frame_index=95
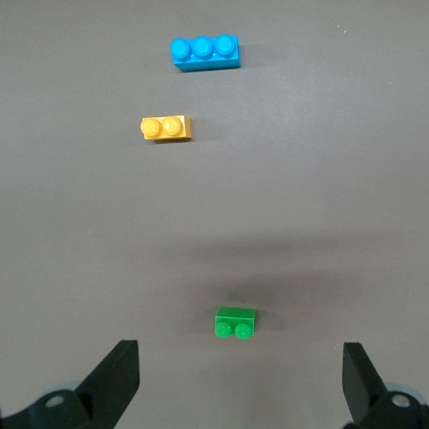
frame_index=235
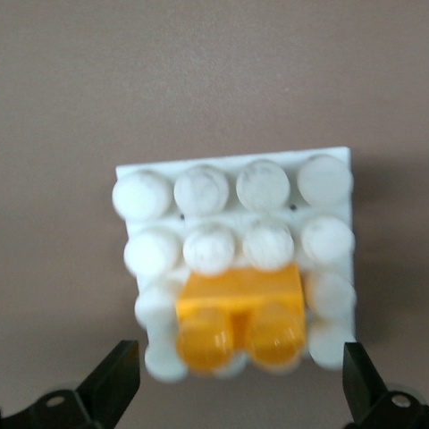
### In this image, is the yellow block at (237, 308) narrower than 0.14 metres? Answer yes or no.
Yes.

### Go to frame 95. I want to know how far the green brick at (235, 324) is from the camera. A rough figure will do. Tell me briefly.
Around 0.55 metres.

